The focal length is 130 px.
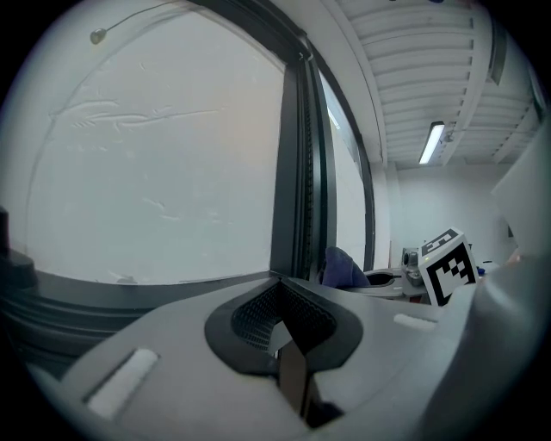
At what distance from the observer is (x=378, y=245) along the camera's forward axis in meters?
2.04

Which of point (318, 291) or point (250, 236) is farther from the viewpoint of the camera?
point (250, 236)

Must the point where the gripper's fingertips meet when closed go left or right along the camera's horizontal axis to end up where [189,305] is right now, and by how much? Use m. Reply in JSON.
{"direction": "left", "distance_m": 0.058}

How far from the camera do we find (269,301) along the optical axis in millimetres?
91

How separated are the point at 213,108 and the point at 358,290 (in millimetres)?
360

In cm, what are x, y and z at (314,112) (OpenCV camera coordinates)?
(9.8, -27.2, 27.4)

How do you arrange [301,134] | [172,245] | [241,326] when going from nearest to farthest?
1. [241,326]
2. [172,245]
3. [301,134]

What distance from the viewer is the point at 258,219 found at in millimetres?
242

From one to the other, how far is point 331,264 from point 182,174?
0.768 feet

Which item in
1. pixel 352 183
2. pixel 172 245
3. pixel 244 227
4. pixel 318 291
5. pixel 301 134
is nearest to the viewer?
pixel 318 291

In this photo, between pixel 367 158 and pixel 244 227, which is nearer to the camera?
pixel 244 227

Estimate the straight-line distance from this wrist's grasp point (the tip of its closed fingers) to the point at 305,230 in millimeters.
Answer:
128

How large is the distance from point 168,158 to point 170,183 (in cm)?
3.4

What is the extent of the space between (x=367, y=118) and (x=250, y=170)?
202.0cm

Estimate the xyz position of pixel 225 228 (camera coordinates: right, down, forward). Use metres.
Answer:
(-0.079, 0.017, 0.192)

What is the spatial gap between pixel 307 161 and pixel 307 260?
7.50 inches

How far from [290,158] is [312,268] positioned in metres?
0.23

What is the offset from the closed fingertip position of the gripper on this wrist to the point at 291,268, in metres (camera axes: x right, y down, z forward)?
(0.019, 0.038, 0.115)

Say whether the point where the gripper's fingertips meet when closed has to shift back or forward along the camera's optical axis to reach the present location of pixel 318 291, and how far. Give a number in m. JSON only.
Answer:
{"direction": "back", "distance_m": 0.029}

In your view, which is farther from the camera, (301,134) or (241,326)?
(301,134)

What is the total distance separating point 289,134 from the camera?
10.94 inches

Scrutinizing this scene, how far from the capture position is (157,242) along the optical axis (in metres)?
0.12

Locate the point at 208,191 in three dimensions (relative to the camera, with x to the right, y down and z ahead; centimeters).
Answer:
(-9.8, -3.8, 17.3)

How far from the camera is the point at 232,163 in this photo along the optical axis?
7.93 inches

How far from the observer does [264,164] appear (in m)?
0.26

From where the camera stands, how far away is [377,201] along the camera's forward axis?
217.6 centimetres

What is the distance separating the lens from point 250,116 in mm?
230
